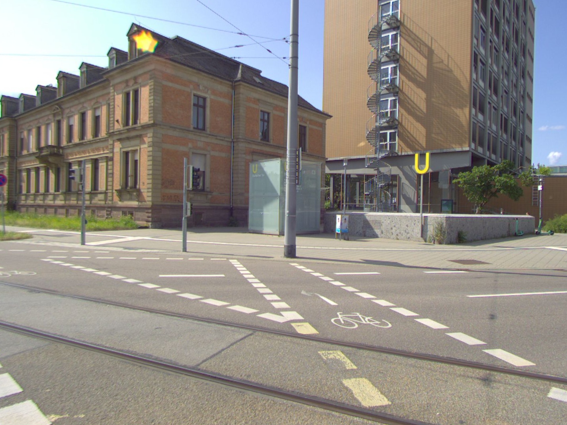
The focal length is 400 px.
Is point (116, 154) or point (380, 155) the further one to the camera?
point (380, 155)

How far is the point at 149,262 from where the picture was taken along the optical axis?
11410 mm

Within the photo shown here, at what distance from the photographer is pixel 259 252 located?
1466cm

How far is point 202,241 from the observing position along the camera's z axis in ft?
57.3

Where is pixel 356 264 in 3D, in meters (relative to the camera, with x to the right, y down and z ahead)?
(2.32, 1.57, 12.45)

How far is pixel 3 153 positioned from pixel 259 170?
126 ft

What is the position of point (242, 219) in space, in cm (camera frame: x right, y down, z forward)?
(-316, 54, 3072)

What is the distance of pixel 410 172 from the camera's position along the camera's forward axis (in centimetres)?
4356

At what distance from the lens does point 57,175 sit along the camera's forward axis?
3834cm

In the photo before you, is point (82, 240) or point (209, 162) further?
point (209, 162)

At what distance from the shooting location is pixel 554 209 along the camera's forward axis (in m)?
38.6

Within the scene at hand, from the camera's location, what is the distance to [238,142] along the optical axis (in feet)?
100

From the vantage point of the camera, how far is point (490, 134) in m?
46.9

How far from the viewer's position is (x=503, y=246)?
59.9ft

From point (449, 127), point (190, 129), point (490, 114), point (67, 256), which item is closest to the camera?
point (67, 256)

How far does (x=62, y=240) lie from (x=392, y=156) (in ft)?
118

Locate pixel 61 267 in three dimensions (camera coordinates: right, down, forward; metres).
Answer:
(-5.38, 1.29, 9.63)

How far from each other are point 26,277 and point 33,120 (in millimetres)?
41261

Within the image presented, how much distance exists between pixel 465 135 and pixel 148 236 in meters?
33.2

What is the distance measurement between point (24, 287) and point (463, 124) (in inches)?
1613

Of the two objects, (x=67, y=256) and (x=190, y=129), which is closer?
(x=67, y=256)

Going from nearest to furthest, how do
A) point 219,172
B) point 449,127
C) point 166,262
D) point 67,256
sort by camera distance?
point 166,262
point 67,256
point 219,172
point 449,127

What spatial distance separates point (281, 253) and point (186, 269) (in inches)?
198
